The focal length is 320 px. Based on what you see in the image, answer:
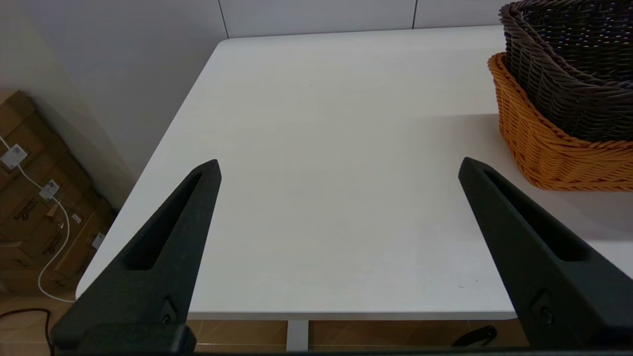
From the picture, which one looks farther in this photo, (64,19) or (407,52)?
(64,19)

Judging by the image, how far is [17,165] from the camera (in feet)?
2.87

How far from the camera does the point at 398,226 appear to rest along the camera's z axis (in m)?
0.34

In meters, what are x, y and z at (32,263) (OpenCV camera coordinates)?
(-0.851, 0.239, 0.932)

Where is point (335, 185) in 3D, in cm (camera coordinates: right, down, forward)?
(1.6, 0.4, 37.9)

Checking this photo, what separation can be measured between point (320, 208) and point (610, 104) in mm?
277

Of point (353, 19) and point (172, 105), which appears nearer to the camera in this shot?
point (353, 19)

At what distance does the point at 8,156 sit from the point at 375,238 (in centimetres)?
104.9

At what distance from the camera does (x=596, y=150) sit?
0.29 m

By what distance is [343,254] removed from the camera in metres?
0.31

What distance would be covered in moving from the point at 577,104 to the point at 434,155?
0.16 meters

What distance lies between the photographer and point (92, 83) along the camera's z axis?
81.1 centimetres

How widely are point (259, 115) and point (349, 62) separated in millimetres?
221

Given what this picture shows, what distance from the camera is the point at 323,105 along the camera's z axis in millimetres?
496

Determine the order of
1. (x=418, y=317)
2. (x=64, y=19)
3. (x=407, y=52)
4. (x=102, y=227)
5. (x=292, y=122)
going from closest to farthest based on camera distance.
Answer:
(x=418, y=317), (x=292, y=122), (x=407, y=52), (x=64, y=19), (x=102, y=227)

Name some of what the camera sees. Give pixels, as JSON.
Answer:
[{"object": "white cable", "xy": [68, 228]}]

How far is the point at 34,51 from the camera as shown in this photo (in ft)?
2.49

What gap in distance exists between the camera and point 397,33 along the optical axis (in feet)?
2.21
